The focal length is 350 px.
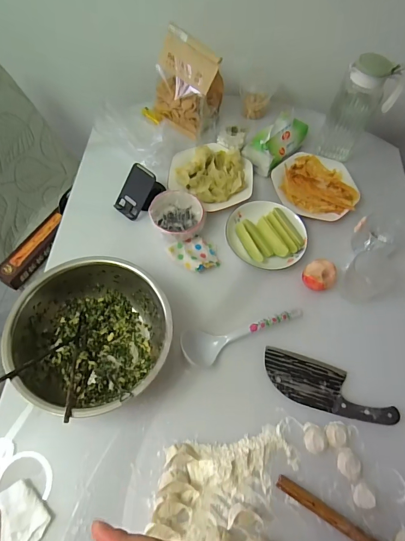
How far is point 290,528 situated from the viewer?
0.549 meters

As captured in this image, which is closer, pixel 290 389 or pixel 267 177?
pixel 290 389

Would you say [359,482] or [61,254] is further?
[61,254]

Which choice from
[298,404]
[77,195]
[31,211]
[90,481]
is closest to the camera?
[90,481]

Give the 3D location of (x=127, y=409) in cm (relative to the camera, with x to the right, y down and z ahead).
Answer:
(-13.1, 24.5, 61.2)

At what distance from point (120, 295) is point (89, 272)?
0.078 m

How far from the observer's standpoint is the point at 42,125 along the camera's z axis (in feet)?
3.482

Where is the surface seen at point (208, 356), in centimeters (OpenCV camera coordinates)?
(1.2, 16.0, 65.0)

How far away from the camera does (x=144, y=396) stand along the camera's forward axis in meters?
0.624

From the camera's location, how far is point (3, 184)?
1.034m

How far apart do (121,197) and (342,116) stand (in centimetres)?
59.5

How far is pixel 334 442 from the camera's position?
60.7 cm

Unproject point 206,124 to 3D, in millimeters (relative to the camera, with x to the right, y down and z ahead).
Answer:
(9, -385, 917)

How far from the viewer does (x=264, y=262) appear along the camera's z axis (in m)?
0.757

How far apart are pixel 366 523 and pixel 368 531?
11 mm

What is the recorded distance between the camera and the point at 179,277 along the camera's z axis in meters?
0.735

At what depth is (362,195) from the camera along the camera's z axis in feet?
2.874

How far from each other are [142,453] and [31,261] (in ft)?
2.189

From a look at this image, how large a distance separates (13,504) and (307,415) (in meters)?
0.502

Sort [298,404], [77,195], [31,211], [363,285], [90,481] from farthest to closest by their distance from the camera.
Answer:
[31,211]
[77,195]
[363,285]
[298,404]
[90,481]

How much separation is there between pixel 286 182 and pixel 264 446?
59.8 centimetres

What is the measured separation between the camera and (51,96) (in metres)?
1.469

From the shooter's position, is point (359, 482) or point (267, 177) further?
point (267, 177)
